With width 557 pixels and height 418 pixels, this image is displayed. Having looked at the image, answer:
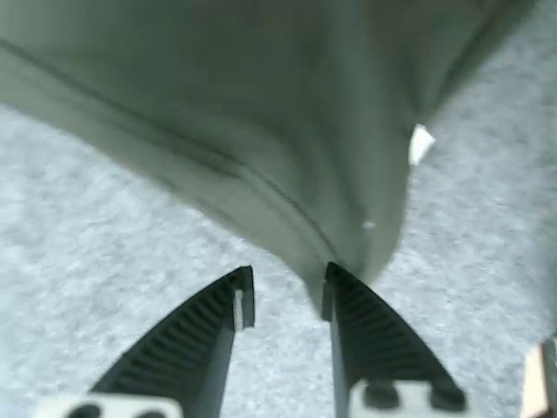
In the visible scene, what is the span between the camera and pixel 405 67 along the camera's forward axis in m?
0.14

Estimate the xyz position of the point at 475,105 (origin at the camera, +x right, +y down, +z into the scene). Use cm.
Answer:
(7.1, -3.4, 13.7)

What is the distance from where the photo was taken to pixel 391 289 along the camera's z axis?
171mm

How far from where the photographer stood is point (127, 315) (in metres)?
0.19

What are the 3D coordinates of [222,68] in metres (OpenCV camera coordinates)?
(-0.017, -0.047, 0.137)

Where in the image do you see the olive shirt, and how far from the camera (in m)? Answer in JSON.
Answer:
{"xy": [262, 104], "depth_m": 0.140}

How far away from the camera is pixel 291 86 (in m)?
0.14

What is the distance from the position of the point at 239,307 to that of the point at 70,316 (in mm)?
114

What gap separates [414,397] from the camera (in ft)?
0.24

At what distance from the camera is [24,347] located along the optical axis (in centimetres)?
20.0

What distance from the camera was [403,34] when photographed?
0.13 m

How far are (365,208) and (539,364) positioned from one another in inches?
4.67

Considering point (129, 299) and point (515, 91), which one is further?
point (129, 299)

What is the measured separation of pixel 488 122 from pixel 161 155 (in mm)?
116

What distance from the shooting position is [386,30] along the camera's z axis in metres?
0.13

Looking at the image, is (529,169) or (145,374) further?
(529,169)

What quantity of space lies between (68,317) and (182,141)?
0.366 ft

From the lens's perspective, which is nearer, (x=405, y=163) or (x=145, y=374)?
(x=145, y=374)
